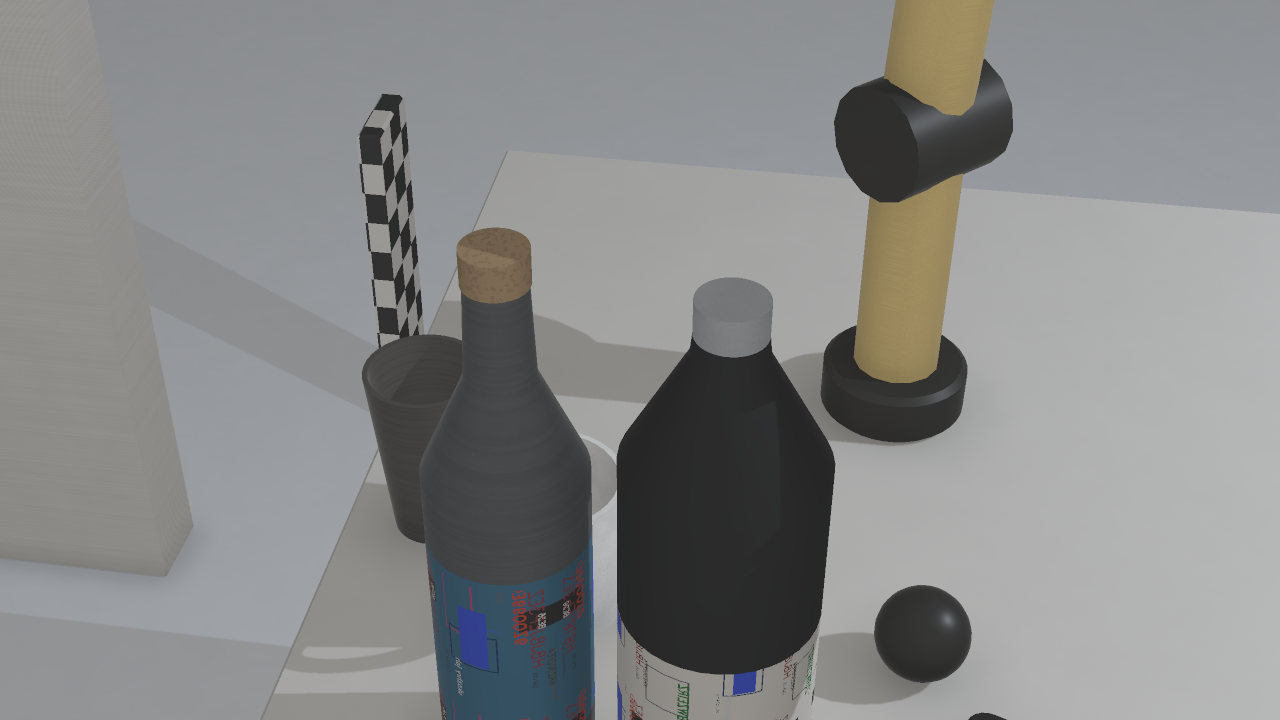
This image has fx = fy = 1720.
How far does the camera sit from the surface at 429,15?
(A) 2.4 ft (B) 11.5 ft (C) 5.3 ft
Answer: (B) 11.5 ft
What's the camera depth reading for the bottle near 507,512?
(A) 4.6 ft (B) 2.4 ft
Answer: (B) 2.4 ft
Give me the range from the camera to the ball near 922,633.
(A) 2.9 ft (B) 1.4 ft (C) 0.7 ft (D) 6.0 ft
Answer: (A) 2.9 ft
Report the depth value at the surface at 83,559.
(A) 7.2 ft (B) 3.7 ft (C) 1.0 ft (D) 1.9 ft
Answer: (A) 7.2 ft
